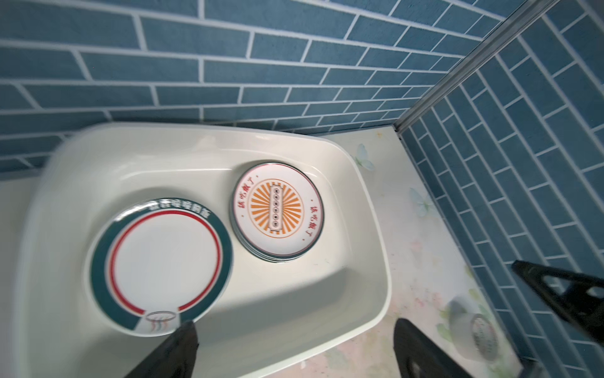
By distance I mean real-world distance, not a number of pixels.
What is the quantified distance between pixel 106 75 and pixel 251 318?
36.5 centimetres

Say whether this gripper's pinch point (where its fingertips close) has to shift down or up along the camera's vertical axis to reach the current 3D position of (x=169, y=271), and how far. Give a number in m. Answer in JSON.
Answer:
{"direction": "down", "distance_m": 0.036}

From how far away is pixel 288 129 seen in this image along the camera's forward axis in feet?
1.677

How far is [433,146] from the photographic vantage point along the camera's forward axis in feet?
2.205

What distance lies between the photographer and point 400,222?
21.96 inches

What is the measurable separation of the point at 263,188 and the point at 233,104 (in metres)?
0.148

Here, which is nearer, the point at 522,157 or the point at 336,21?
the point at 336,21

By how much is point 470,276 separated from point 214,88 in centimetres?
75.8

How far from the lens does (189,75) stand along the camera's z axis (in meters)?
0.293

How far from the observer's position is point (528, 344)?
574 millimetres

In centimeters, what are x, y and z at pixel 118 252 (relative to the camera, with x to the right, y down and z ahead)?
(-24.0, 5.8, 29.0)

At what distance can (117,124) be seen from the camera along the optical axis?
11.25 inches

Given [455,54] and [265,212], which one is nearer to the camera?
[265,212]

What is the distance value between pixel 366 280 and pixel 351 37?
1.278 feet

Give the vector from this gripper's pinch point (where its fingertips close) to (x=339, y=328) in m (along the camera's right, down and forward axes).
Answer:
(0.072, 0.124, 0.231)

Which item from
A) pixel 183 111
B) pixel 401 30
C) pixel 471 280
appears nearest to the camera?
pixel 183 111

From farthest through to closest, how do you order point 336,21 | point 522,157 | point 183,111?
point 522,157 → point 183,111 → point 336,21

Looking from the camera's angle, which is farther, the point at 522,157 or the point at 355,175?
the point at 522,157

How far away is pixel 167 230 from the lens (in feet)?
1.060

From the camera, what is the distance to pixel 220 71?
0.306 metres

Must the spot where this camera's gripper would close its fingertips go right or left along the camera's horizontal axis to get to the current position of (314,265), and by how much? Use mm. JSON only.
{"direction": "right", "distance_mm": 42}

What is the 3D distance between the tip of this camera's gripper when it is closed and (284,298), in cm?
30.2

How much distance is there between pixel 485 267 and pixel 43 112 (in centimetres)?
98.7

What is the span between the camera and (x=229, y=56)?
0.952 ft

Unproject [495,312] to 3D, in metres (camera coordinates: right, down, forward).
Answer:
(0.600, 0.290, 0.624)

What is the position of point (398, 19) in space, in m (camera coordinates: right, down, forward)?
(0.171, -0.285, 0.346)

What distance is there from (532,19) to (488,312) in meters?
0.646
